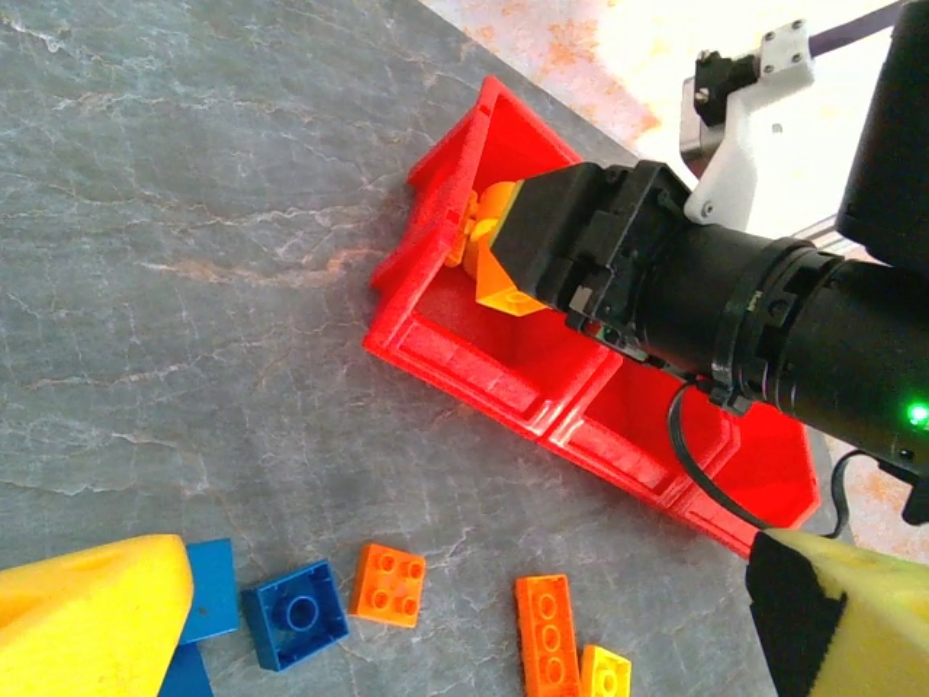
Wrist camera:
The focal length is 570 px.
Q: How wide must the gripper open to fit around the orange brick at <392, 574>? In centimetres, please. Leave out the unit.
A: 3.3
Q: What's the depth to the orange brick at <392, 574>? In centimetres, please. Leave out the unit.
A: 26.8
